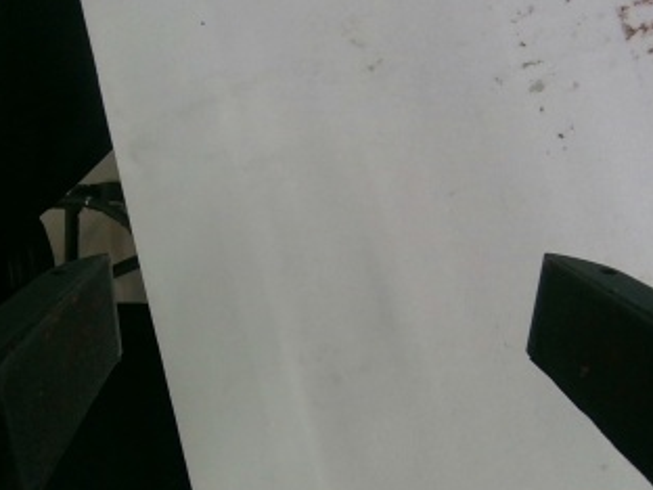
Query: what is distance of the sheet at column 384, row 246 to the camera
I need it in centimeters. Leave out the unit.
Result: 19.6
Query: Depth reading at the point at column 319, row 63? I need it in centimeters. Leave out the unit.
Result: 20.1
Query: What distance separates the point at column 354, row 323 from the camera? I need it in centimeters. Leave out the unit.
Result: 19.5
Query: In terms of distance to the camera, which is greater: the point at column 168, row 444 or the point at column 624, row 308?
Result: point at column 168, row 444
